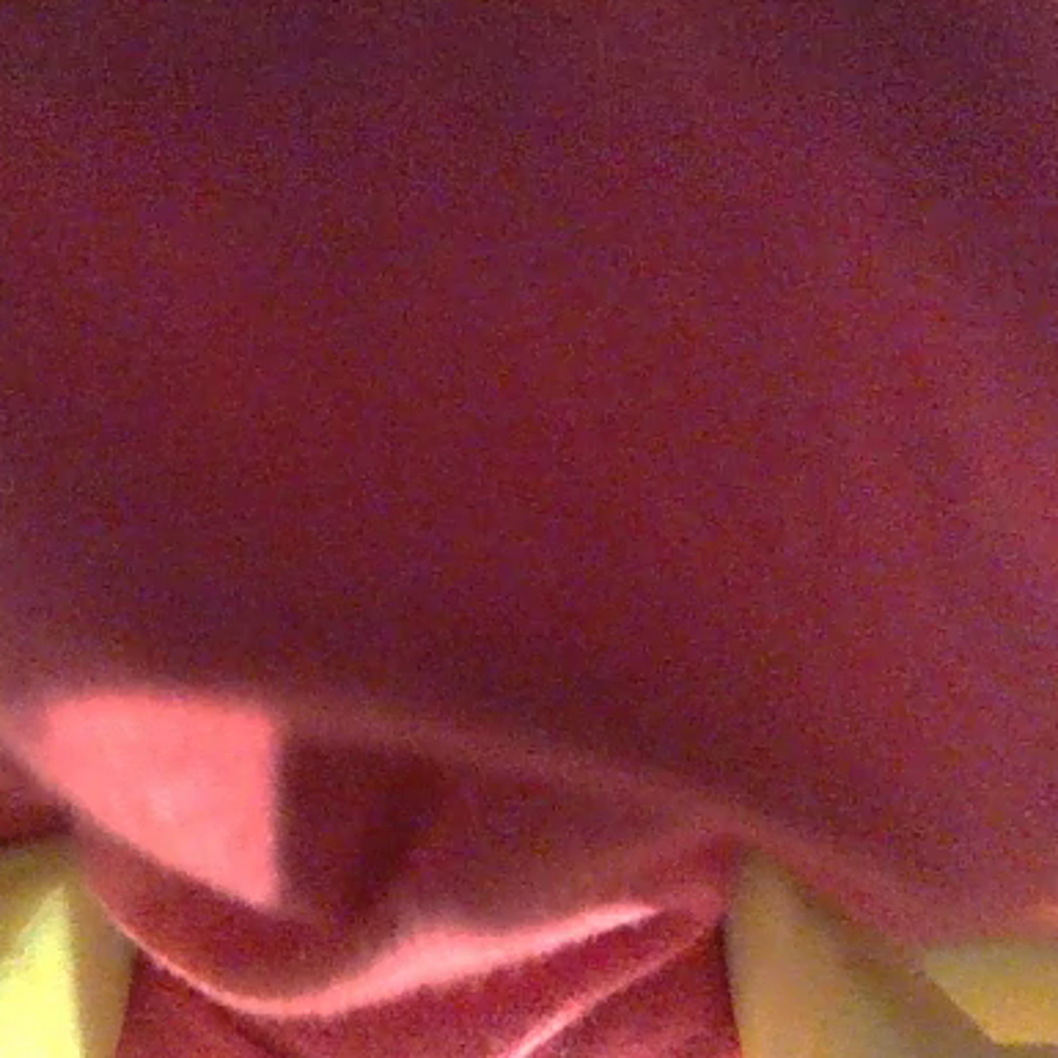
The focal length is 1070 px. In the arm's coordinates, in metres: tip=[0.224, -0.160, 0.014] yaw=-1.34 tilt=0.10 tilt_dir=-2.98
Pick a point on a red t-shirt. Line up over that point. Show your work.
Red t-shirt: at (438, 386)
Where the gripper would land: (423, 888)
Gap right in the picture ≈ 0.002 m
Gap up in the picture ≈ 0.047 m
Picture right, in the arm's axes = (cos(yaw), sin(yaw)) = (cos(-1.34), sin(-1.34)) = (0.229, -0.973)
Picture up, in the arm's axes = (-sin(yaw), cos(yaw)) = (0.973, 0.229)
Move = gap right × picture right + gap up × picture up = 0.002 × (0.229, -0.973) + 0.047 × (0.973, 0.229) = (0.046, 0.009) m
Target = tip + move = (0.224, -0.160) + (0.046, 0.009) = (0.270, -0.151) m
Length of the move = √(0.046² + 0.009²) = 0.047 m
Lined up to begin with (within 0.02 m)? 0.047 ≥ 0.02, so no
